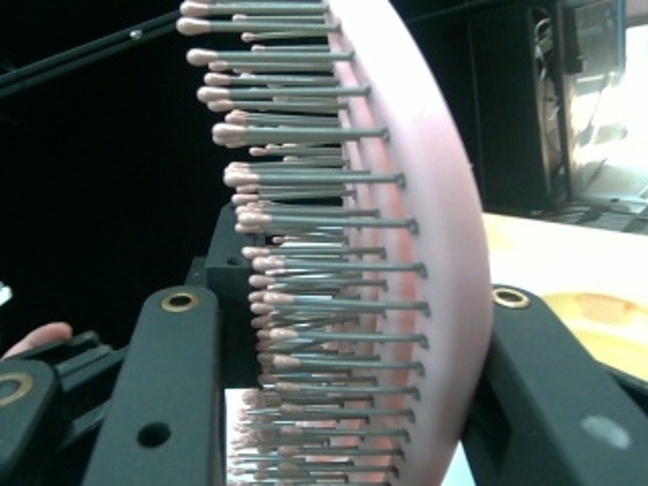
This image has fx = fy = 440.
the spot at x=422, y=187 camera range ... 6.0 cm
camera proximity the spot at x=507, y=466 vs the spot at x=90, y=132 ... the spot at x=507, y=466
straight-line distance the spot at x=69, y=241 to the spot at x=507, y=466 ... 119.5 cm
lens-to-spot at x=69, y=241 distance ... 105.6 cm
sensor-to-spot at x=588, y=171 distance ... 187.8 cm
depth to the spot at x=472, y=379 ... 6.7 cm
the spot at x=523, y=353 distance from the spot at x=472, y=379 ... 0.8 cm
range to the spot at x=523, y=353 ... 6.6 cm
